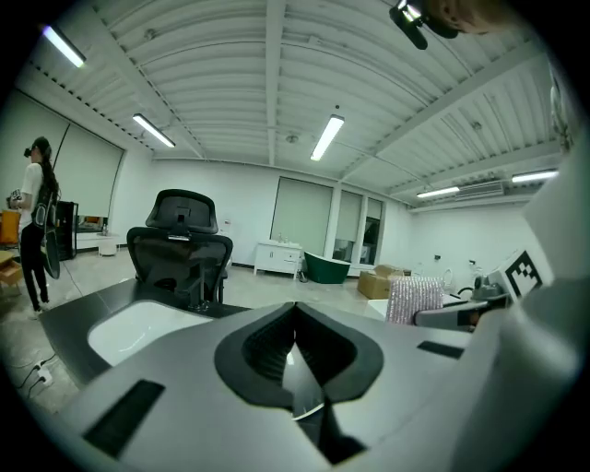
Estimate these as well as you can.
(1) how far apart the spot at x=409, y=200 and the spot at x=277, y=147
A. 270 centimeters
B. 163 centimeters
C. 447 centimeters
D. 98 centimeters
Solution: C.
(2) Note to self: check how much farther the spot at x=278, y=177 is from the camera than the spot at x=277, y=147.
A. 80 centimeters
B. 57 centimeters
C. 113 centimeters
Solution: A.
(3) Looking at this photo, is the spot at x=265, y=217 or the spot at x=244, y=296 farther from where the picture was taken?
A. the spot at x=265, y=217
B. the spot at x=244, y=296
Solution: A.
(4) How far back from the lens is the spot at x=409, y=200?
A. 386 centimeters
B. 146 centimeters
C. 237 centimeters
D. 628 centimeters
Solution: A.
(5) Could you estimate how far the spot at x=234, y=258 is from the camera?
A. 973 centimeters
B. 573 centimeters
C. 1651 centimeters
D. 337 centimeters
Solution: D.
